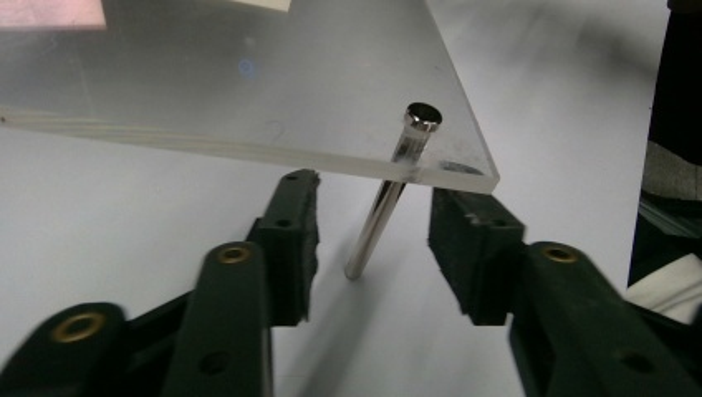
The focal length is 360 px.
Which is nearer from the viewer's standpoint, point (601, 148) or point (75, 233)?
point (75, 233)

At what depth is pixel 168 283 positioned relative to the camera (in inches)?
4.49

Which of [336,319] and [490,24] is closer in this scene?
[336,319]

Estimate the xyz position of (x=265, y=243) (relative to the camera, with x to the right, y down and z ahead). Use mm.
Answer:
(-16, 9, 69)

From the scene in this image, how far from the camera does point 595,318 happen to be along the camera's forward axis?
52 mm

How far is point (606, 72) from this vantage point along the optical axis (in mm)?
242

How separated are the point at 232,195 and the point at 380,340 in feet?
0.243

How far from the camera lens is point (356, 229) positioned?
0.139m

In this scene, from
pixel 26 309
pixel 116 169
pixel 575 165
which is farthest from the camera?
pixel 575 165

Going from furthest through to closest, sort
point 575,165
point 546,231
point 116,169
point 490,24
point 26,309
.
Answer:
point 490,24 > point 575,165 > point 546,231 > point 116,169 > point 26,309

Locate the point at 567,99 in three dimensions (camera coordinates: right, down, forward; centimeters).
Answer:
(13.0, -6.0, 21.5)

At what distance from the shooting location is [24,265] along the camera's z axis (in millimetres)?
108

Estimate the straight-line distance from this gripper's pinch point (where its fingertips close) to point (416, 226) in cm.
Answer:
4.6

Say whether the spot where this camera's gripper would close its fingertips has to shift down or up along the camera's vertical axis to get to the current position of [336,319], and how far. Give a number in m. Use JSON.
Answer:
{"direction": "down", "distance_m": 0.045}

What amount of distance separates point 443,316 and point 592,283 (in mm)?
74

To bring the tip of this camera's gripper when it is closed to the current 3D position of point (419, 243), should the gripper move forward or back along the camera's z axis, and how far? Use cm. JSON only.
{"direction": "forward", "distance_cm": 3.4}

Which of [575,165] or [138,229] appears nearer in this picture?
[138,229]

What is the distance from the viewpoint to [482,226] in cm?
7.0

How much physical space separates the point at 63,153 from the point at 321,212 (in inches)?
3.79

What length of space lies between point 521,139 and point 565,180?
0.098ft

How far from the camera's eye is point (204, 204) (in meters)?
0.131

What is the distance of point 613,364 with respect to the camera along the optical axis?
0.145 feet

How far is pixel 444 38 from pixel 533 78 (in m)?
0.060

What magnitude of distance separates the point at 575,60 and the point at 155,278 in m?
0.277

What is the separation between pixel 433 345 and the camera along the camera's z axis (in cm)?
12.2

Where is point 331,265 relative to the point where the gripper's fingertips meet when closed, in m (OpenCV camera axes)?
(-0.012, 0.029, 0.021)

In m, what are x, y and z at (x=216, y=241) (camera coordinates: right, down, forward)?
(-0.047, 0.015, 0.124)
